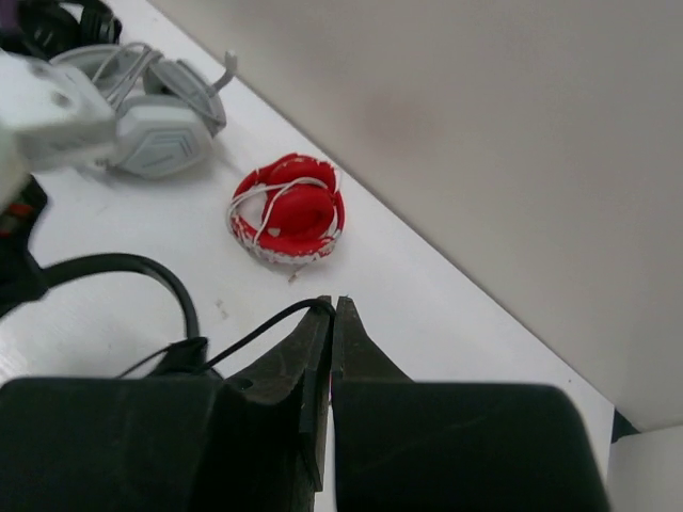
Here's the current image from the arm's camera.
Point (526,406) lies at roughly 0.033 m from the camera.
From the viewpoint of this photo, point (371,363) is 0.087 m away.
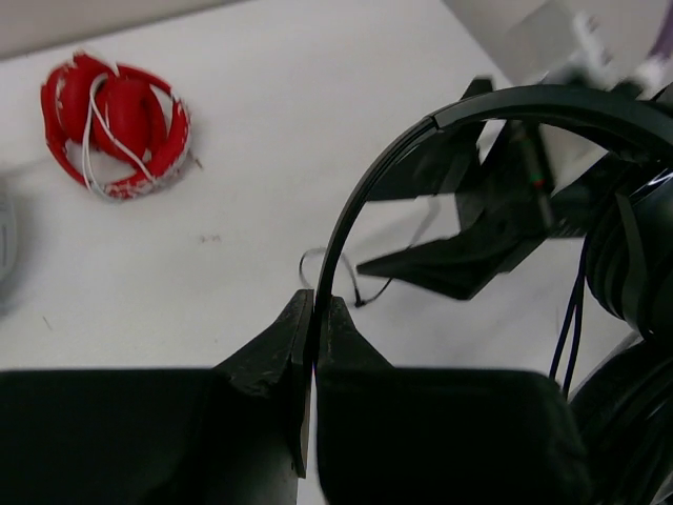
Point (503,350) lies at roughly 0.502 m from the camera.
From the viewpoint of this photo, point (189,257) is 0.452 m away.
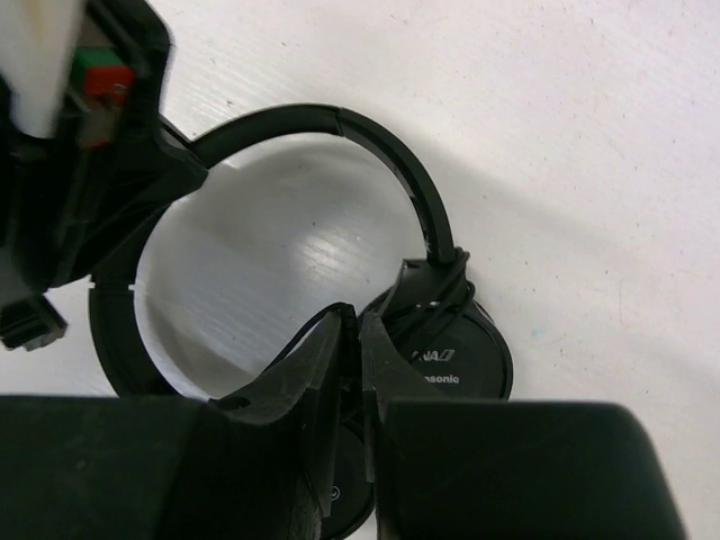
Point (360,75) lies at roughly 0.214 m from the camera.
From the viewpoint of this photo, point (434,268) is 0.181 m away.
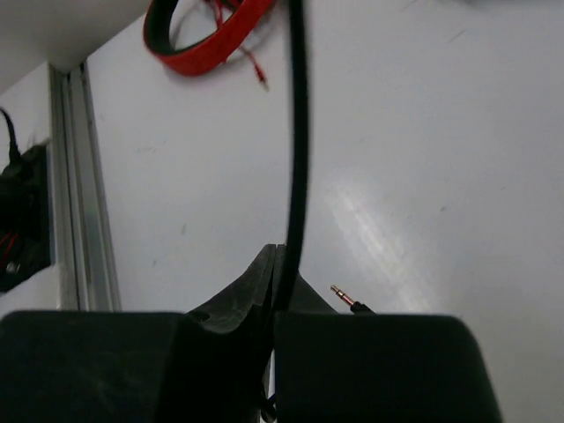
Point (478,219) lies at roughly 0.228 m from the camera.
From the viewpoint of this photo, point (27,195) is 0.408 m away.
